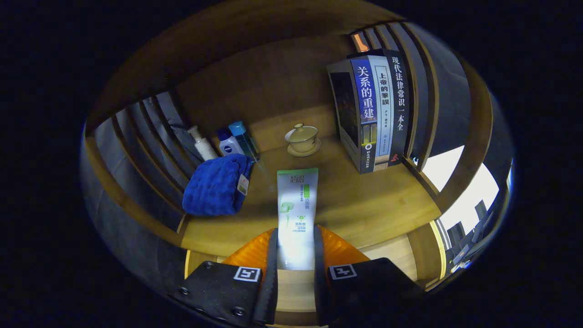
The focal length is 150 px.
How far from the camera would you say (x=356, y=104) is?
7.63 inches

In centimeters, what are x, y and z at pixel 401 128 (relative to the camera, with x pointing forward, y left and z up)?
(21.2, -19.4, 8.6)

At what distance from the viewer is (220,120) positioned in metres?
0.39

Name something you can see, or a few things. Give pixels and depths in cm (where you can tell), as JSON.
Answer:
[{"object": "held tube", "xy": [297, 214]}, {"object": "countertop", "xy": [364, 205], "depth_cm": 23.3}]

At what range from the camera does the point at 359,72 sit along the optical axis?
0.14 metres

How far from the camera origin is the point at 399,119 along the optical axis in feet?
0.65

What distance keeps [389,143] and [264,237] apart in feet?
0.86

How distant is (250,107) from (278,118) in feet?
0.29

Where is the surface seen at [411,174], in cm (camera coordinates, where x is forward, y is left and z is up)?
(24.3, -24.3, -1.1)

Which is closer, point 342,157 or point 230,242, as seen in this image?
point 230,242

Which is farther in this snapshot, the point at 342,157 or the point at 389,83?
the point at 342,157

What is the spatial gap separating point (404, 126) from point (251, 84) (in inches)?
14.72

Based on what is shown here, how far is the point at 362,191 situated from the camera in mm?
257

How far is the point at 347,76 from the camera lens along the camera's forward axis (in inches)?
6.80

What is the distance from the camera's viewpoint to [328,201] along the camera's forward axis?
10.39 inches

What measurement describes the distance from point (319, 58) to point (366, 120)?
246 mm

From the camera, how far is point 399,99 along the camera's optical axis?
17.0 cm
